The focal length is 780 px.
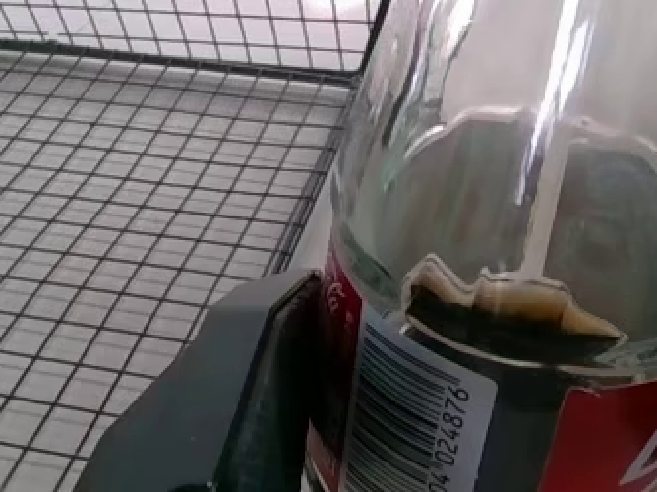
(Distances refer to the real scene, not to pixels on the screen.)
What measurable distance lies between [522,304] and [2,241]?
0.706 ft

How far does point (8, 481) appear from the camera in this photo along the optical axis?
18.3 centimetres

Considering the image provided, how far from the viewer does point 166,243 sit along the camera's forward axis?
0.237 meters

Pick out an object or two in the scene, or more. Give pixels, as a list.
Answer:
- clear glass bottle [555,260]

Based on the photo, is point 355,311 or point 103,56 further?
point 103,56

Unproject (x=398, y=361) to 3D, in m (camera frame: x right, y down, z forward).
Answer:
(0.007, 0.011, 0.072)

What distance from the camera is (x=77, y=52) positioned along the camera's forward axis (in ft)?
1.063

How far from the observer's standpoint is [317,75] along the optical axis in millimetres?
293

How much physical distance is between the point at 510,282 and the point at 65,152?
0.784ft

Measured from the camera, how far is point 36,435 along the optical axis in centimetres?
19.2

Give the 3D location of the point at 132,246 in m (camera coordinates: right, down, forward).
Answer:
(-0.057, 0.000, 0.237)

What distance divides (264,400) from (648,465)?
3.7cm

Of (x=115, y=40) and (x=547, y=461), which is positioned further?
(x=115, y=40)

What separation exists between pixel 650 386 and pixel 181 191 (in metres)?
0.205

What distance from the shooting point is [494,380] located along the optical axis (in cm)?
6.6

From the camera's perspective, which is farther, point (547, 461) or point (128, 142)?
point (128, 142)

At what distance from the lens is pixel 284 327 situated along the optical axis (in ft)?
0.269

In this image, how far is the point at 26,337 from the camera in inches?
8.52
